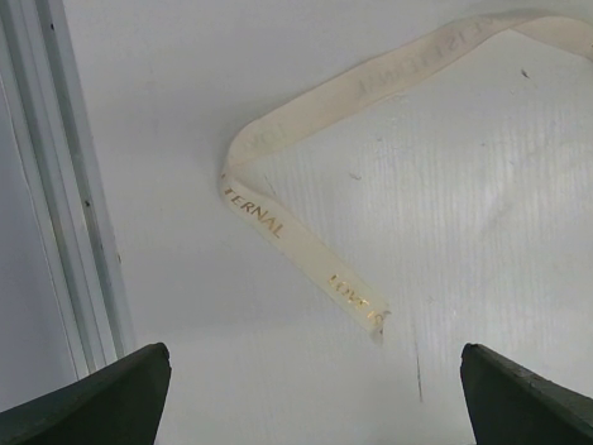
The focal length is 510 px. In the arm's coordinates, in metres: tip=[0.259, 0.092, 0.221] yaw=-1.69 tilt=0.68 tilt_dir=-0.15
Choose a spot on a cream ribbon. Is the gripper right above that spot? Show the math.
Cream ribbon: at (387, 75)
Where the gripper would land: (317, 258)
Offset right in the picture ~ 0.045 m
Offset up in the picture ~ 0.120 m
Picture right, in the arm's axes = (cos(yaw), sin(yaw)) = (cos(-1.69), sin(-1.69)) = (-0.119, -0.993)
Picture up, in the arm's axes = (-sin(yaw), cos(yaw)) = (0.993, -0.119)
Move = offset right * picture right + offset up * picture up = 0.045 * (-0.119, -0.993) + 0.120 * (0.993, -0.119) = (0.114, -0.059) m
New position = tip + move = (0.259, 0.092) + (0.114, -0.059) = (0.373, 0.033) m
Distance to move = sqrt(0.114**2 + (-0.059)**2) = 0.128 m
Lined up (within 0.02 m)? 0.128 >= 0.02, so no
